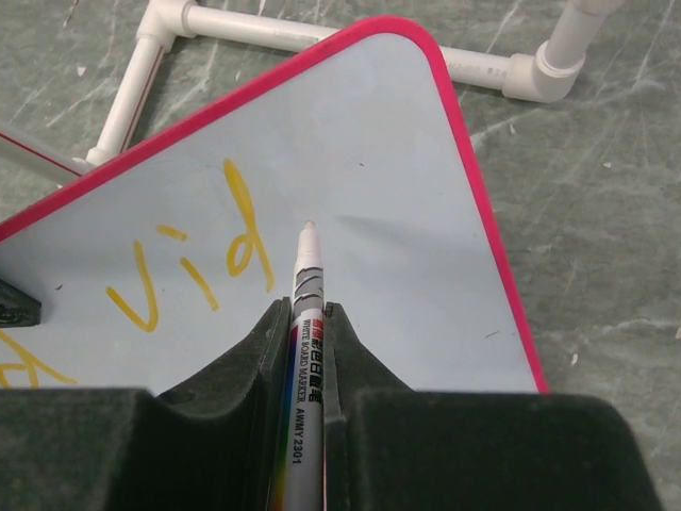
In this image, pixel (99, 89) is behind pixel (179, 375) by roughly 23.7 centimetres.
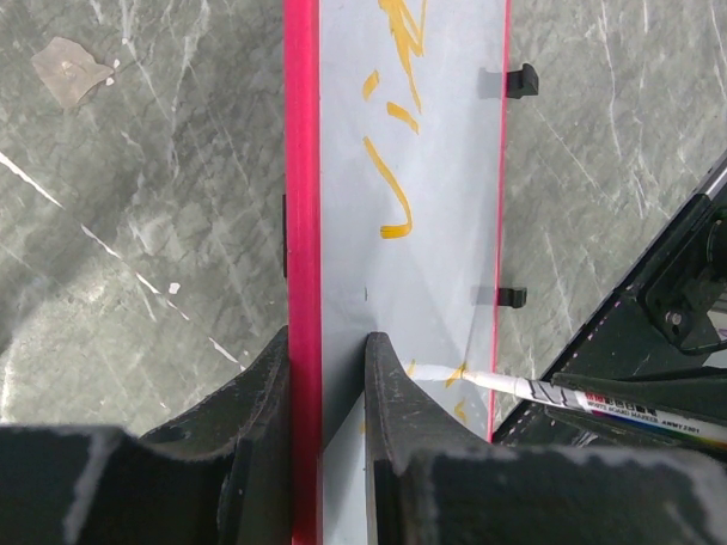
In this image, pixel (547, 146) is behind pixel (93, 25) by roughly 11.8 centimetres.
